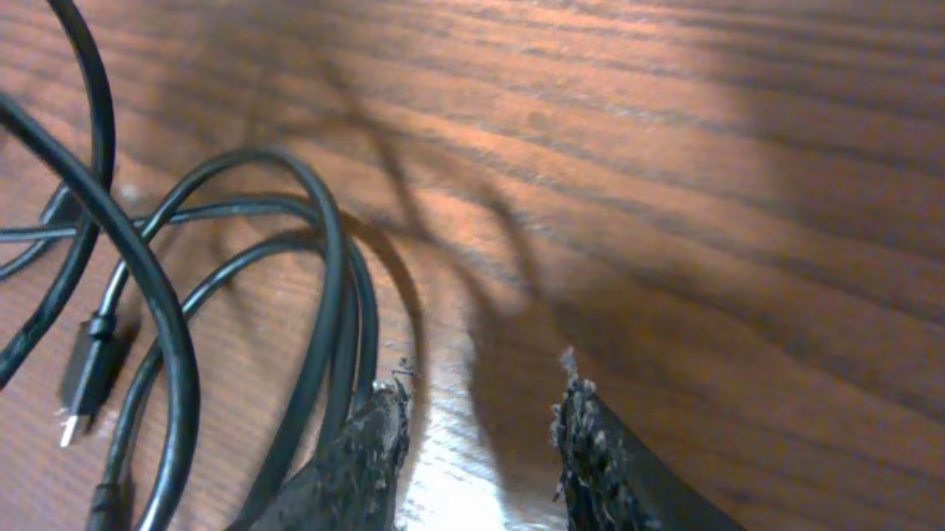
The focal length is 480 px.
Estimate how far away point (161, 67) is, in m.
0.180
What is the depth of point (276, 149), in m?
0.155
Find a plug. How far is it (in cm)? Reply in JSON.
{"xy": [96, 359], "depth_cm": 15.8}
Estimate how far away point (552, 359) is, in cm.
11.7
